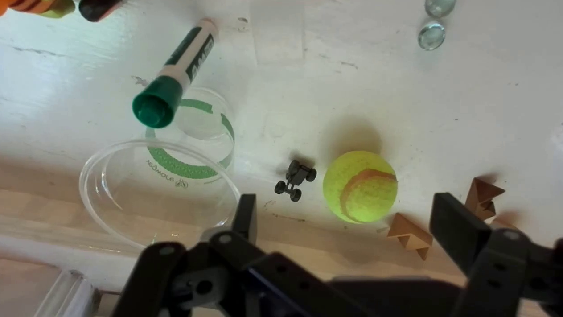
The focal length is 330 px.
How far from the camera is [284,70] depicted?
0.253 metres

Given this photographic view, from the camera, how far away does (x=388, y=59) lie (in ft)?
0.807

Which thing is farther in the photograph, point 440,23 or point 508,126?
point 508,126

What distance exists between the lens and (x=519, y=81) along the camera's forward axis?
255 millimetres

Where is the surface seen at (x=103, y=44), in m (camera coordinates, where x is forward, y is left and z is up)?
(0.244, 0.131, 0.084)

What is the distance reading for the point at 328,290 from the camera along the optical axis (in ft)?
0.267

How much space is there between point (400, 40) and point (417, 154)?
4.37 inches

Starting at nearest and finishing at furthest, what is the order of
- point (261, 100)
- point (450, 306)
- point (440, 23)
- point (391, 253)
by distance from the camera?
point (450, 306)
point (440, 23)
point (261, 100)
point (391, 253)

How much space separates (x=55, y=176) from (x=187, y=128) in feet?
0.502

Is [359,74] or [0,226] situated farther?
[0,226]

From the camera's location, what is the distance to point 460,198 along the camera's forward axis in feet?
1.095

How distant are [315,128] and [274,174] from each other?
0.213ft

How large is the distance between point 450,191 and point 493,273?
0.265 metres

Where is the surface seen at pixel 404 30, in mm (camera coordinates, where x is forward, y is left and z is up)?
(233, -87, 91)

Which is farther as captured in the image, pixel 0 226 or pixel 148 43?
pixel 0 226

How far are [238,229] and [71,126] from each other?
0.792 ft

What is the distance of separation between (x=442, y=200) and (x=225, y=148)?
19.7cm

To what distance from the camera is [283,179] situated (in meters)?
0.322

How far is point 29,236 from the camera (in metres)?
0.277

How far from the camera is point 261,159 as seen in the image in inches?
12.11

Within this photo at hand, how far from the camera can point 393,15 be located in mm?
227

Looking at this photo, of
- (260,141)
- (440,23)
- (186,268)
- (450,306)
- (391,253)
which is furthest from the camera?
(391,253)

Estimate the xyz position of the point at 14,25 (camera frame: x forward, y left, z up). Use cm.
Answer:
(23.7, 19.1, 9.5)
